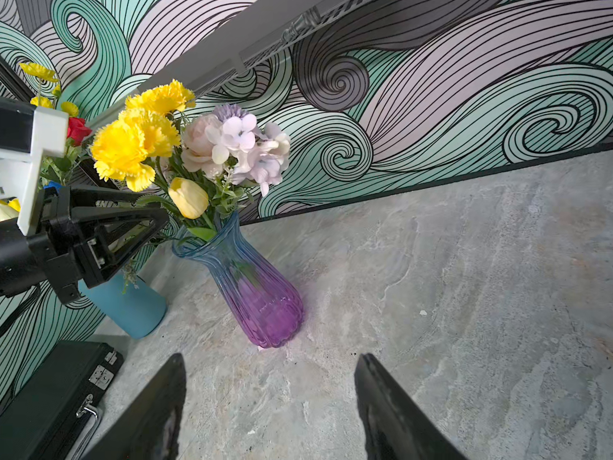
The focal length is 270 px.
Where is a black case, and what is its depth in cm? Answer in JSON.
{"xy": [36, 430], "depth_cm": 47.1}
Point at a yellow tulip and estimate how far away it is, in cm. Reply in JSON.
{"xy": [188, 194], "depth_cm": 26.8}
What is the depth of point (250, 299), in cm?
39.4
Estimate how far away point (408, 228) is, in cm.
49.2
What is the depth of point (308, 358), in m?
0.41
